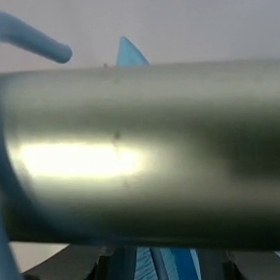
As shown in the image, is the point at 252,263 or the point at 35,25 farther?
the point at 35,25

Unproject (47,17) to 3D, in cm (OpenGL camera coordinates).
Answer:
(-11.1, 14.6, -48.9)

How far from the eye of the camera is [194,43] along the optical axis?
1.722ft

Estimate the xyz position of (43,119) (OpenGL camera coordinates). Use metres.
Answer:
(-0.016, 0.003, -0.070)

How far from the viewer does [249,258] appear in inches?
3.40

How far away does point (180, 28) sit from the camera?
50.1cm

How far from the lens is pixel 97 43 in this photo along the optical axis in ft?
1.732

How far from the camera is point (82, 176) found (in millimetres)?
67

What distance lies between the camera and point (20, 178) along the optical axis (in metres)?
0.068

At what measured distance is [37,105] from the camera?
7.1 centimetres

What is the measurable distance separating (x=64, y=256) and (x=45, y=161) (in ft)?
0.110

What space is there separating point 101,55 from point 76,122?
493 millimetres

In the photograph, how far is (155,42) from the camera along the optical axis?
1.721 ft

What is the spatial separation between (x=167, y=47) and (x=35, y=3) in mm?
171

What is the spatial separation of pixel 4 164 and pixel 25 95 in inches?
0.52

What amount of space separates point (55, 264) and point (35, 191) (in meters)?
0.026

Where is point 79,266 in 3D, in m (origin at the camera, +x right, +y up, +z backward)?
(-0.013, -0.027, -0.084)

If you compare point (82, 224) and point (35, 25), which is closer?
point (82, 224)

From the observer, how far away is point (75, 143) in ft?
0.220
